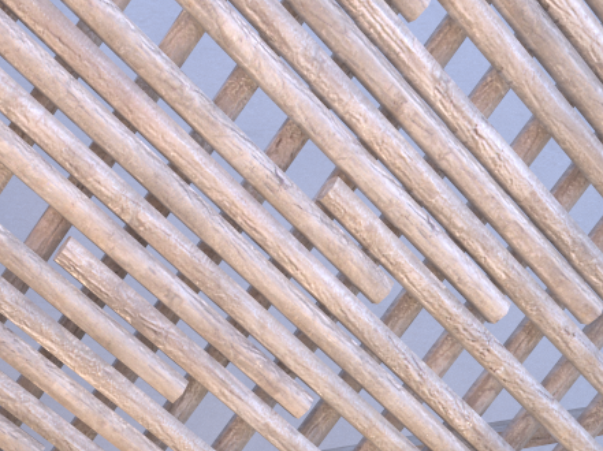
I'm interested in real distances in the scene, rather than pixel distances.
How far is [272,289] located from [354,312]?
103mm

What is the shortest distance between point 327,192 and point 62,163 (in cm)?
30

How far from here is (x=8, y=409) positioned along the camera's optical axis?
1256 mm

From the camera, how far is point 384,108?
4.66 feet

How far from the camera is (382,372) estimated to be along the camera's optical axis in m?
1.41

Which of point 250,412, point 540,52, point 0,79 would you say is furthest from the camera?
point 540,52

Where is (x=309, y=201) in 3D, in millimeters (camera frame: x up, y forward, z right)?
(22, 1375, 9)

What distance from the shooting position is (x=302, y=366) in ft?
4.49

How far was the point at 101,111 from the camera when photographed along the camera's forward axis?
1294mm

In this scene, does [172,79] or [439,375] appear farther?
[439,375]

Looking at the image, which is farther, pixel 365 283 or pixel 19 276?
pixel 365 283

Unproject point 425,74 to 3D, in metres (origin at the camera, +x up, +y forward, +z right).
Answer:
(0.15, 1.42, 0.13)

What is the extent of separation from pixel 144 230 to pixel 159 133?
0.09 metres

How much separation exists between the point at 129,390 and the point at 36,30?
1.17ft

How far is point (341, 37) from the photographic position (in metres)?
1.38

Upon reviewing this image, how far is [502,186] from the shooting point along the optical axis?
1472mm

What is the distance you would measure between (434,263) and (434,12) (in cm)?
143

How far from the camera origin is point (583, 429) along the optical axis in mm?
1505

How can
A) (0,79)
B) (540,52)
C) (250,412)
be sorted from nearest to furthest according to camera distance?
(0,79)
(250,412)
(540,52)

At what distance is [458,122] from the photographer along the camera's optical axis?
1.43 metres

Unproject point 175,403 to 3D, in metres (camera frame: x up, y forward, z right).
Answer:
(-0.20, 1.38, -0.15)

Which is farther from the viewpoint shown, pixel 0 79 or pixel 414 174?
pixel 414 174

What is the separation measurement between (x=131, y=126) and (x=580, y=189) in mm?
573
